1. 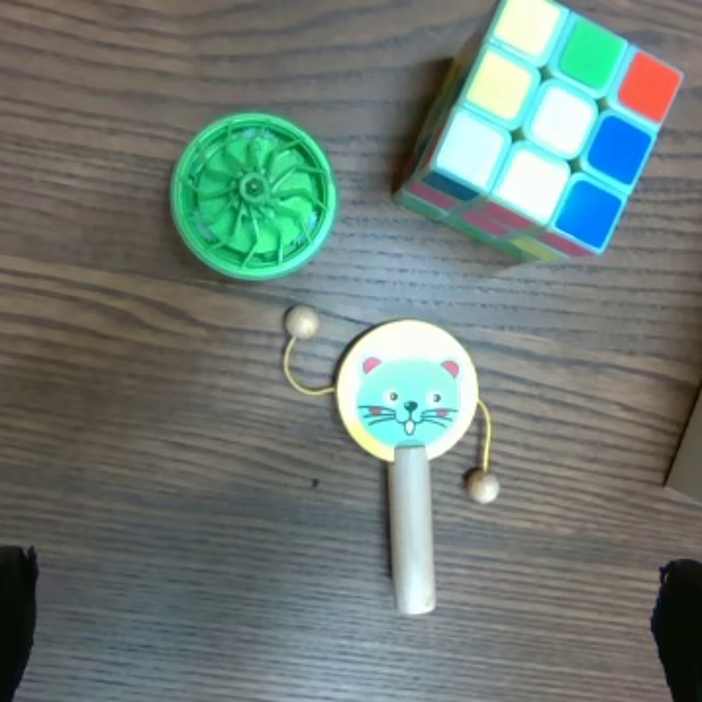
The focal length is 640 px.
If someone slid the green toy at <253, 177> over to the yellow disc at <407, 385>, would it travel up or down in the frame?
Down.
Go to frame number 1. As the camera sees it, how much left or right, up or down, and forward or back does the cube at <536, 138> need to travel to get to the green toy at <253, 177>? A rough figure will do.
Left 8 centimetres / down 0 centimetres / forward 2 centimetres.
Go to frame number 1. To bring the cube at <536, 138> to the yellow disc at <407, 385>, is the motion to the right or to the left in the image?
Left.
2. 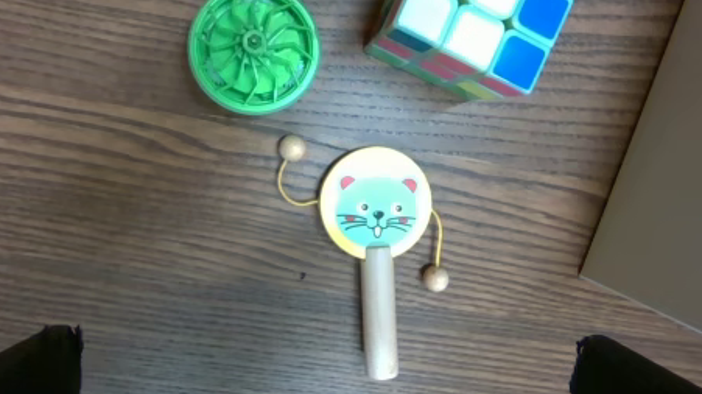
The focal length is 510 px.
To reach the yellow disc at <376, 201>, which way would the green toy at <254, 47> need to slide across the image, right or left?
Right.
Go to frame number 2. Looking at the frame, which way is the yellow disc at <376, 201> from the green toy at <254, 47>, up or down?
Down.
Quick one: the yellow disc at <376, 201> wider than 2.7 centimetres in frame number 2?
Yes.
